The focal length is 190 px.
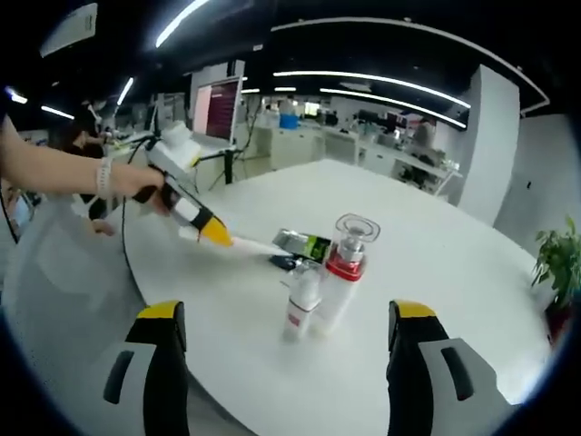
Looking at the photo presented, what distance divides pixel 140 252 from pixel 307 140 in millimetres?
2511

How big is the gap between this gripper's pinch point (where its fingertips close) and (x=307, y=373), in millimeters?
141

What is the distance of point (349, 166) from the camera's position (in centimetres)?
106.9

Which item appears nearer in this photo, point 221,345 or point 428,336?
point 428,336

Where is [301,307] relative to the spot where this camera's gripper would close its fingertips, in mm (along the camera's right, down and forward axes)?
(3, 32, 48)

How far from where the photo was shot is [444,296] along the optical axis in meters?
0.27

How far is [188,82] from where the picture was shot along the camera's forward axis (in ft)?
11.67

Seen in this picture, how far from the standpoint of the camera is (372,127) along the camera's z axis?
411.6 cm

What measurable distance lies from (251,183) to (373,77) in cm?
464.6

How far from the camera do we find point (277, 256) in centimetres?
35.1

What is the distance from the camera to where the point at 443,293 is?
281 mm

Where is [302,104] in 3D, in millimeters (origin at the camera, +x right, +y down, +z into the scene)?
(413, -3069, 4526)

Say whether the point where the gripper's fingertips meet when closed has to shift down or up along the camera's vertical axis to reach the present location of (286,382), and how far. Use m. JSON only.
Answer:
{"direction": "down", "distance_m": 0.136}

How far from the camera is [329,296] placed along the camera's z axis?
0.601 ft

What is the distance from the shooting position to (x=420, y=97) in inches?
122.26

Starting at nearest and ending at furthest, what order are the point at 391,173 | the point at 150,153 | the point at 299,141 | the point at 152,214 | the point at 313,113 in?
the point at 150,153
the point at 152,214
the point at 391,173
the point at 299,141
the point at 313,113

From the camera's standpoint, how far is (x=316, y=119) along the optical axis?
15.156ft

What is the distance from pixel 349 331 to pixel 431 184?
11.073 feet

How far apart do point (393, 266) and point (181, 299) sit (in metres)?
0.41

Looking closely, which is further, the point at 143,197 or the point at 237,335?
the point at 143,197

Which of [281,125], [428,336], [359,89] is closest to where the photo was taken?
[428,336]

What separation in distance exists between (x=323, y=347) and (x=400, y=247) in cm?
32.8

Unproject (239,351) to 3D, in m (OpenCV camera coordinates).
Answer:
(-0.060, 0.167, 0.194)

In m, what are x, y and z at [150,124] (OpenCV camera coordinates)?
(-0.998, -0.684, 1.011)

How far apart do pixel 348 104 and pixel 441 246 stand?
499.2 cm

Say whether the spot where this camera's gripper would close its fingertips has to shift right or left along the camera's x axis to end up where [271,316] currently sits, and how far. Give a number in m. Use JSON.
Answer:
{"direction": "left", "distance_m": 0.033}

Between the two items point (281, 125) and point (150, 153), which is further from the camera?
point (281, 125)
